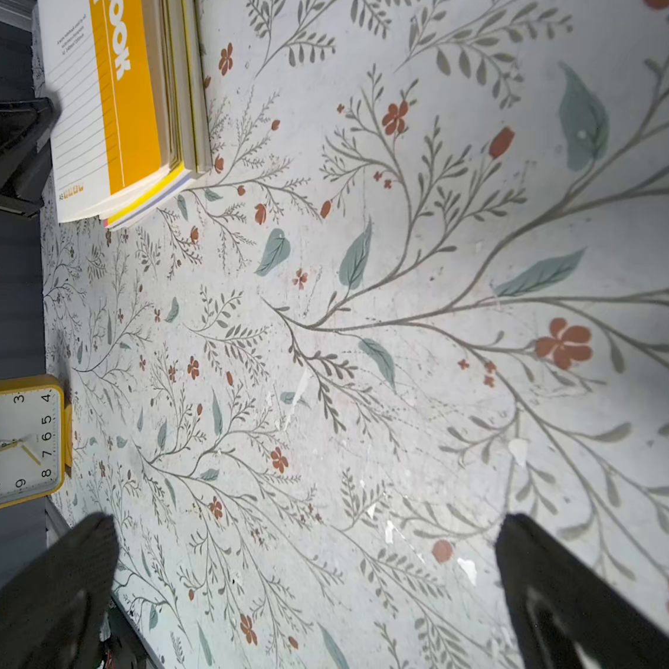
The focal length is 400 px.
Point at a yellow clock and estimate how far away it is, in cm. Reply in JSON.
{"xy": [16, 443], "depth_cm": 50.9}
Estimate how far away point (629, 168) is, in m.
0.12
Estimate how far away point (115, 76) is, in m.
0.27
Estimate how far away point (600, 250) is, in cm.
12.5
